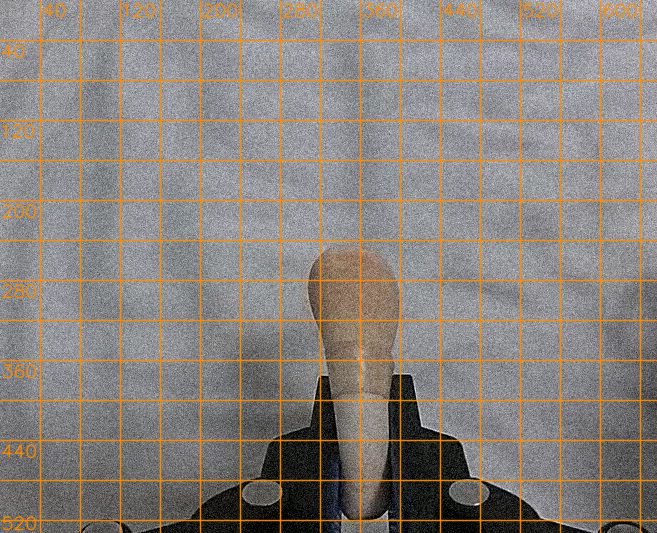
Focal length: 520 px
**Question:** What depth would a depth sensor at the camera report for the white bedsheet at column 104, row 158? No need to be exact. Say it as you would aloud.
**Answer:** seven inches

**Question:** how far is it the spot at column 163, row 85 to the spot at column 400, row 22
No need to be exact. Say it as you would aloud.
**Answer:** four inches

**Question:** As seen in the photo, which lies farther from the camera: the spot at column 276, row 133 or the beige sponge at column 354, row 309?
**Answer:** the spot at column 276, row 133

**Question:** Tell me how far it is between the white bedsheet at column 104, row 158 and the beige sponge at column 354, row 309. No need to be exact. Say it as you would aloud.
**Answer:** five inches

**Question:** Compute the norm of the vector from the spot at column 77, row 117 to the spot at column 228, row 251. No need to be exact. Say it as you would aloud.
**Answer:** four inches

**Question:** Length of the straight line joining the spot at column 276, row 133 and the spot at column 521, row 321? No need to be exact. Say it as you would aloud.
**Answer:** five inches

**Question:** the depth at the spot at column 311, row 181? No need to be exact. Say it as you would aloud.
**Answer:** seven inches

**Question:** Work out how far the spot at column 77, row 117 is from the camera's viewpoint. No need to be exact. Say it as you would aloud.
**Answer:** eight inches

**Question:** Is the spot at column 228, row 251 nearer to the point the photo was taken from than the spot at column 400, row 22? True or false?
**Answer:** true

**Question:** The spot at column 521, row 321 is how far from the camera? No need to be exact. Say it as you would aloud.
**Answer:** seven inches

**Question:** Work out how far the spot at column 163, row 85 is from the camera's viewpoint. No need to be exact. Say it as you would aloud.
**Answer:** eight inches

